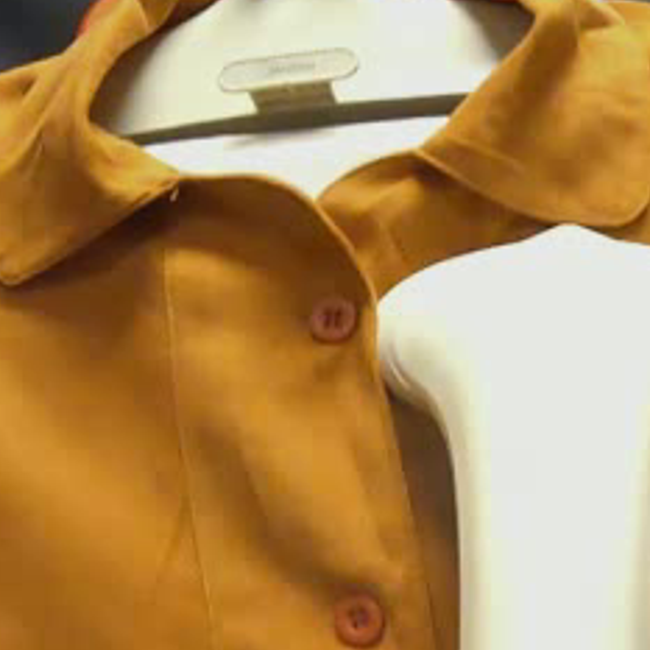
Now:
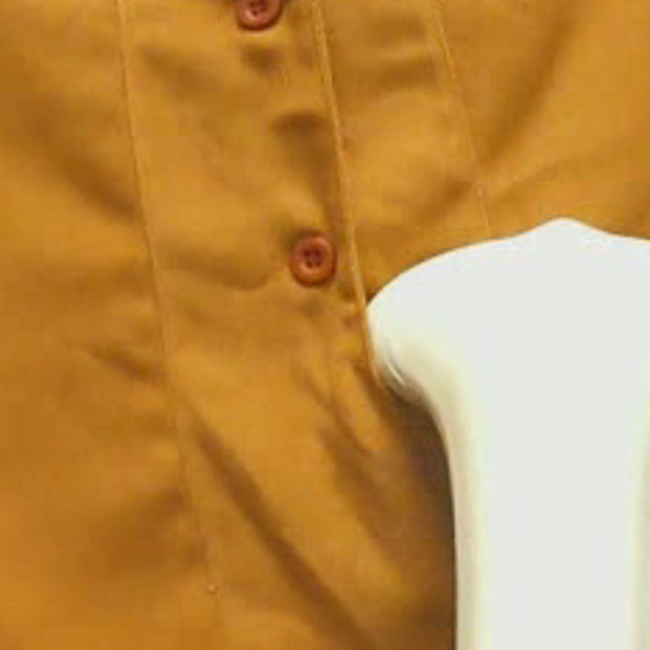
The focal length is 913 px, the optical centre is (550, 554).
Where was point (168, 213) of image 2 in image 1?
out of view
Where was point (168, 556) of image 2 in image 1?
out of view
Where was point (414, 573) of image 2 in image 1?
out of view
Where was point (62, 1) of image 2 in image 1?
[125, 536]
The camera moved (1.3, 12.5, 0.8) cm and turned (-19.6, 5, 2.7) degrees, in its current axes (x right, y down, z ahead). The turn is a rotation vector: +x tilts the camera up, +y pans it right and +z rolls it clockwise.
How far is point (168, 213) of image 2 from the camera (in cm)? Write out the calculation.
Match in image 1: out of view, so can't triangulate
Depth by eye ≈ 24.1 cm
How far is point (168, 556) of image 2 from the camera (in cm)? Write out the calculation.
Match in image 1: out of view, so can't triangulate
Depth by eye ≈ 27.1 cm
